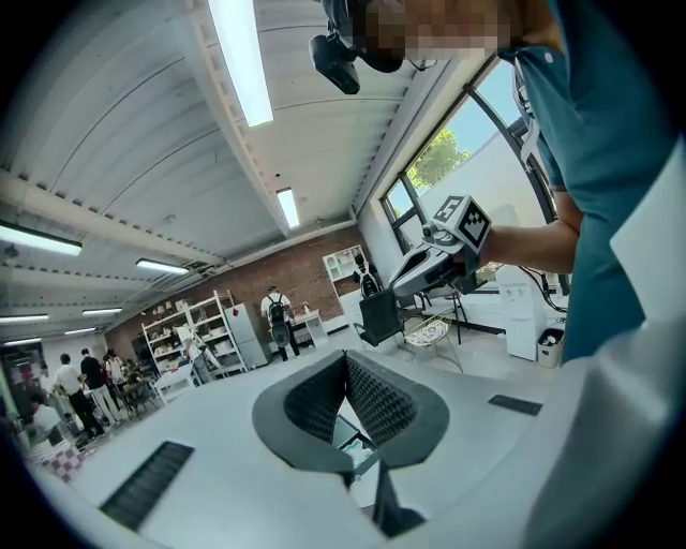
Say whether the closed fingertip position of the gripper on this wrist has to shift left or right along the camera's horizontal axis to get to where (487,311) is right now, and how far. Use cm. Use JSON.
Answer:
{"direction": "right", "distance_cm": 190.7}

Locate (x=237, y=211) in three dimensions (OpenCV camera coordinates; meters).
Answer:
(-2.067, -1.159, 2.691)

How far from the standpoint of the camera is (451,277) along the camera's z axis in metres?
0.246

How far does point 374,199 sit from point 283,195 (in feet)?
8.485

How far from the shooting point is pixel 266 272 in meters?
4.648

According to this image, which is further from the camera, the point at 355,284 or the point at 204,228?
the point at 355,284

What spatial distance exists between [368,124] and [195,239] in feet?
13.187

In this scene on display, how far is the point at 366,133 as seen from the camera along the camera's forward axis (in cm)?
208.7

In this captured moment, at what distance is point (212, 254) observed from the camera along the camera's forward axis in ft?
12.648

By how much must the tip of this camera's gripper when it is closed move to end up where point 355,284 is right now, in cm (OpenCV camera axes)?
(32.5, 34.9, 486.6)

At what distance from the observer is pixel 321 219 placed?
480.8 cm

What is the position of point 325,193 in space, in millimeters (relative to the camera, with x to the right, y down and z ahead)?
(-446, -1817, 3529)

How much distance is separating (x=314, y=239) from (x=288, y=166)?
9.280 ft

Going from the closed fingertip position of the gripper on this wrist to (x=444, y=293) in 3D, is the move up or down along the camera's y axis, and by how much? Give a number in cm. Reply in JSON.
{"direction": "down", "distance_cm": 30.1}

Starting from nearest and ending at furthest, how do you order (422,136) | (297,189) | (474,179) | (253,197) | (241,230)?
(474,179), (422,136), (253,197), (297,189), (241,230)

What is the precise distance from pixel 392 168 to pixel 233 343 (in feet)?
18.170

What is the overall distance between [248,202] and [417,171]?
10.492 feet

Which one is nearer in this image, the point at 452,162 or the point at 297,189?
the point at 452,162

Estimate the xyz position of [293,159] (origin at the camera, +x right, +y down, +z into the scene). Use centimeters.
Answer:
(-78.1, -171.4, 211.4)

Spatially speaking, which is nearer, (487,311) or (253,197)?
(487,311)

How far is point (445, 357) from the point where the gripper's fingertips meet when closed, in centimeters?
236.1

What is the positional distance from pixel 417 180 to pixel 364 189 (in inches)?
54.36

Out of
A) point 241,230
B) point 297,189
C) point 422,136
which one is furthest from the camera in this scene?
point 241,230

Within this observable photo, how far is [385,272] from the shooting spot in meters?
4.709

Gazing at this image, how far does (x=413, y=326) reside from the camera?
3.096 m

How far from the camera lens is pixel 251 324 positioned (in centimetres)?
375.8

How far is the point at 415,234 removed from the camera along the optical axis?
11.184ft
